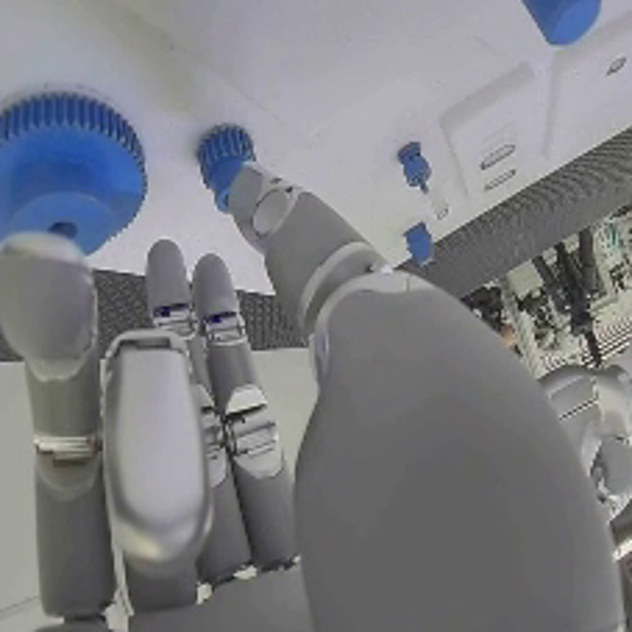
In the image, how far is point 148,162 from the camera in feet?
0.425

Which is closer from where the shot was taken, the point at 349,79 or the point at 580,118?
the point at 349,79

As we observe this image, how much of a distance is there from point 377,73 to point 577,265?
79.9cm

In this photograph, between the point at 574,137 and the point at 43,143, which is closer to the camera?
the point at 43,143

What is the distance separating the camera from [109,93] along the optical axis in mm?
97

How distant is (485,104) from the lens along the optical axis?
0.167 m

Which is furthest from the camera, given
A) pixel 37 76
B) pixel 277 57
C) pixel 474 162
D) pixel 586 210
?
pixel 586 210

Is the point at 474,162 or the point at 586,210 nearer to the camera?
the point at 474,162

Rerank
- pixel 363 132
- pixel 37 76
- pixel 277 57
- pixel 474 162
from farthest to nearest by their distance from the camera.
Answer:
pixel 474 162
pixel 363 132
pixel 277 57
pixel 37 76

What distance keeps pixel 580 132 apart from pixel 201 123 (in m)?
0.256

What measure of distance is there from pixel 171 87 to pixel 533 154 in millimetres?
232

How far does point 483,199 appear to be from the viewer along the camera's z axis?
0.269m

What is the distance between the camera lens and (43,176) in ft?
0.290

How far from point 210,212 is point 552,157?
0.245 meters

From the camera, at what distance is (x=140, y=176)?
0.117 metres

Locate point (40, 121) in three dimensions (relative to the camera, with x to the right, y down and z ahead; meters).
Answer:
(-0.074, -0.043, 0.081)

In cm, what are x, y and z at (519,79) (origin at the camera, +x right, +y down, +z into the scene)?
(9.9, -9.5, 15.7)

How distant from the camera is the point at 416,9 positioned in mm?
104

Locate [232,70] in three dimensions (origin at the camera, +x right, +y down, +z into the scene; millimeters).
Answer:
(-26, -61, 107)

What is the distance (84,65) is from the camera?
85mm

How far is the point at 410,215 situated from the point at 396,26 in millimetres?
161

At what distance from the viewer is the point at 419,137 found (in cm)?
18.4

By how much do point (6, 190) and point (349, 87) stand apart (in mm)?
119
